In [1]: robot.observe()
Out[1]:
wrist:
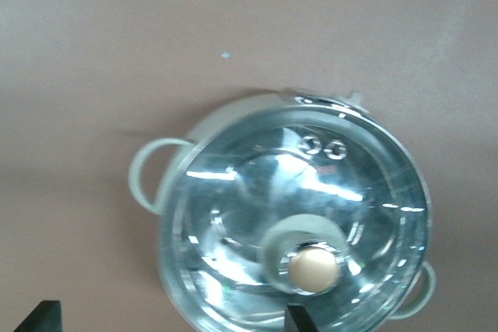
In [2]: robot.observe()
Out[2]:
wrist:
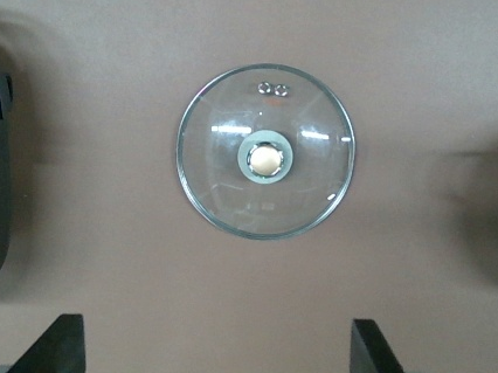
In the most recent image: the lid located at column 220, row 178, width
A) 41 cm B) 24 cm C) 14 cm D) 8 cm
B

